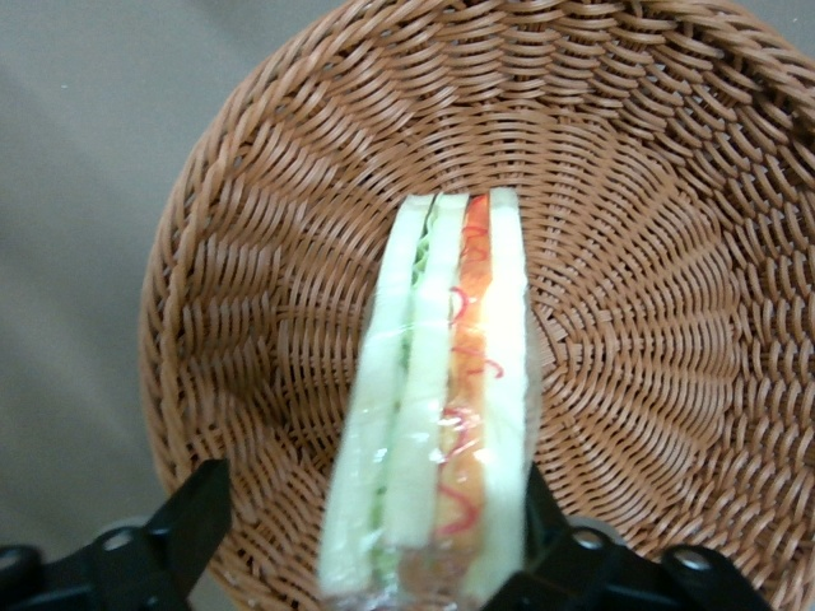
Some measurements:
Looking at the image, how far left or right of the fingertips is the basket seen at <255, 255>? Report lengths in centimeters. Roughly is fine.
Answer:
The left-right offset of the basket seen at <255, 255> with respect to the end effector is 5 centimeters to the left.
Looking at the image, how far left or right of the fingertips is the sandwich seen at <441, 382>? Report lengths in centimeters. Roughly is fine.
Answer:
The left-right offset of the sandwich seen at <441, 382> with respect to the end effector is 2 centimeters to the right.
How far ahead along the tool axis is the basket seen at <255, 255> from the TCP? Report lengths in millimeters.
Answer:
Along the gripper's pointing direction, the basket seen at <255, 255> lies ahead of the fingertips by 53 millimeters.
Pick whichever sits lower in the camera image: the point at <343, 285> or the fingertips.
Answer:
The fingertips are lower in the camera image.
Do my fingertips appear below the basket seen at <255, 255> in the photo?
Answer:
Yes.
